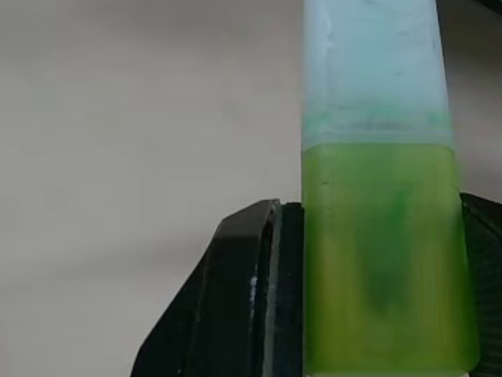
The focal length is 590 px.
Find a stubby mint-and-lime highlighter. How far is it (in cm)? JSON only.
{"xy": [388, 288], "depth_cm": 8.2}
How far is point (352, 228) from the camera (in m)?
0.086
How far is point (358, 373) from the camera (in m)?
0.079
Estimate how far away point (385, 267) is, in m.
0.083
